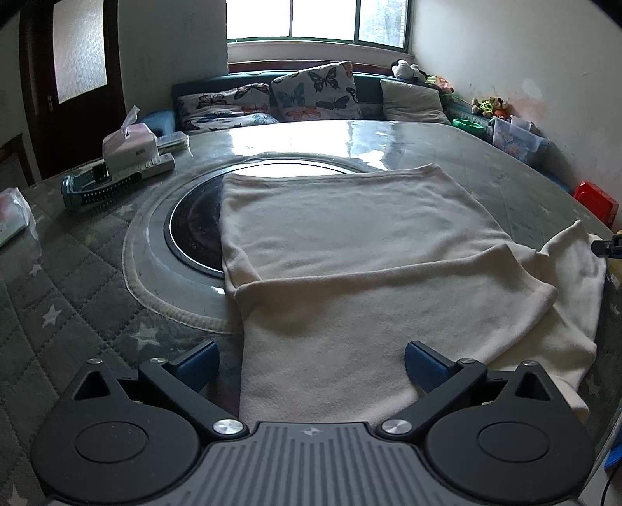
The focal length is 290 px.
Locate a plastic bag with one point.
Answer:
(12, 218)

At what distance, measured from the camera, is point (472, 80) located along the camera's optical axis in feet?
6.335

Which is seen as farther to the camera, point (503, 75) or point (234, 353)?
point (503, 75)

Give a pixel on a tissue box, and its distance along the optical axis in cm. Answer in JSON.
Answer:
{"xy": [128, 144], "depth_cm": 33.0}

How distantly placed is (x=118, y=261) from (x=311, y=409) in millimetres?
207

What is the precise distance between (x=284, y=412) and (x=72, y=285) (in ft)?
0.709

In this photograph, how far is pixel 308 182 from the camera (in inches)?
12.66

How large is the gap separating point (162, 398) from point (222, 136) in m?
0.524

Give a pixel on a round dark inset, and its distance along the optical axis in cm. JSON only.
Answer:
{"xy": [194, 230], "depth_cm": 25.6}

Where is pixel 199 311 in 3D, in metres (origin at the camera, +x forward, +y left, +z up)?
(0.181, 0.076, -0.025)

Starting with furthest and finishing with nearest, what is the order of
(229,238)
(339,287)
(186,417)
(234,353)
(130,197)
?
(130,197)
(229,238)
(339,287)
(234,353)
(186,417)

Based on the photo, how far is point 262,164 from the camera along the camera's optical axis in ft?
1.228

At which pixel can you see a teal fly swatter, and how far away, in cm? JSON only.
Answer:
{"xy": [97, 187], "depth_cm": 30.9}

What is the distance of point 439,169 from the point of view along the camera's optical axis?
1.126 ft

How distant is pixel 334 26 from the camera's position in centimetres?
213.5

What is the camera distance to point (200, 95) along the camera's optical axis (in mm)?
1493

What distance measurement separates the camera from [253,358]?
142 millimetres

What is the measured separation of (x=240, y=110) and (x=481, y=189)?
168.5 centimetres

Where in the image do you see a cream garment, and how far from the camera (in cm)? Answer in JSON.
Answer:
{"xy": [350, 249], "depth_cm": 23.1}

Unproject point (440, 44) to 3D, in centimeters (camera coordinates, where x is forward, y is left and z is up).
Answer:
(204.6, -130.8, 236.6)

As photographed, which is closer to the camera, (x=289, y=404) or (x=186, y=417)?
(x=186, y=417)

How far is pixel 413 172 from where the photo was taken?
13.64 inches

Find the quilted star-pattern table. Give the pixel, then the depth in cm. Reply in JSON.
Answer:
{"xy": [70, 280], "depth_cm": 19.2}
